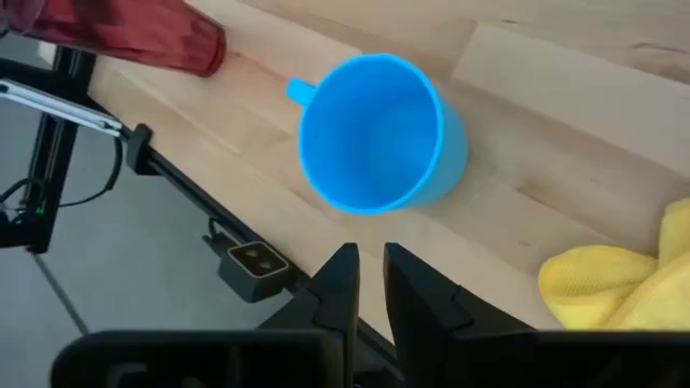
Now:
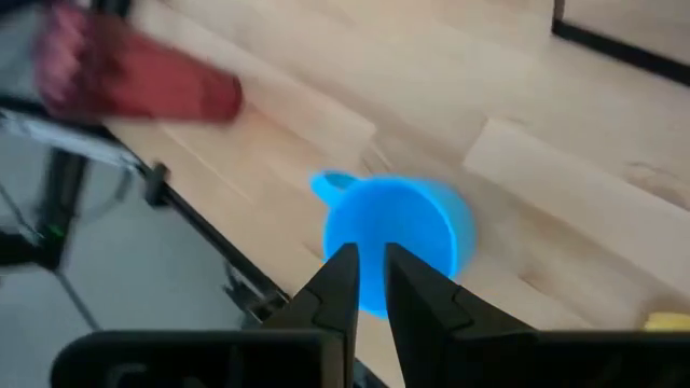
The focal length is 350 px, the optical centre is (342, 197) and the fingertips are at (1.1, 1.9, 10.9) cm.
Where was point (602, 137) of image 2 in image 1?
[599, 23]
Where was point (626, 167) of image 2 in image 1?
[629, 50]
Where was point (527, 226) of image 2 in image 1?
[524, 133]
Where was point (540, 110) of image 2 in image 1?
[532, 6]
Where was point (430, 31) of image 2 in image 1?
out of view
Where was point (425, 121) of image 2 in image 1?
[410, 37]
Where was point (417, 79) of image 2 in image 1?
out of view
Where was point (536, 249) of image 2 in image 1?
[535, 156]
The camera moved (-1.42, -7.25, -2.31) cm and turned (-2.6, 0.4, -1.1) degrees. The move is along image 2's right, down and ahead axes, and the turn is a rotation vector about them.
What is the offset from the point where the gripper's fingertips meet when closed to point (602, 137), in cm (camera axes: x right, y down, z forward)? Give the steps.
In image 1: (599, 23)
Lens distortion: small
Corrected for the turn = (599, 23) rotated by (2.6, -0.4, 1.1) degrees = (605, 9)
Parallax in y = 9 - 137 = -128 px
Pixels from centre = 9 - 197 = -188 px
Depth = (focal length * move down - pixels from centre * move ahead) / parallax = (350 * (-7.25) - (-188) * (-2.31)) / (-128) = (-2537.5 - 434.28) / (-128) = -2971.78 / (-128) = 23.2 cm
Right of the camera ~ 17.4 cm
Down from the camera ~ -4.1 cm
Offset = (right, down, depth) - fingertips = (17.4, -4.1, 23.2) - (1.1, 1.9, 10.9) = (16.3, -6.0, 12.3) cm
Would closing now pinch that exact spot? no
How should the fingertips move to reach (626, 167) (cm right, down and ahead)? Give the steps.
In image 1: (629, 50)
Lens distortion: small
Corrected for the turn = (629, 50) rotated by (2.6, -0.4, 1.1) degrees = (634, 38)
Parallax in y = 38 - 167 = -129 px
Pixels from centre = 38 - 197 = -159 px
Depth = (focal length * move down - pixels from centre * move ahead) / parallax = (350 * (-7.25) - (-159) * (-2.31)) / (-129) = (-2537.5 - 367.29) / (-129) = -2904.79 / (-129) = 22.5 cm
Right of the camera ~ 18.5 cm
Down from the camera ~ -2.0 cm
Offset = (right, down, depth) - fingertips = (18.5, -2.0, 22.5) - (1.1, 1.9, 10.9) = (17.4, -3.9, 11.6) cm
Would closing now pinch that exact spot? no
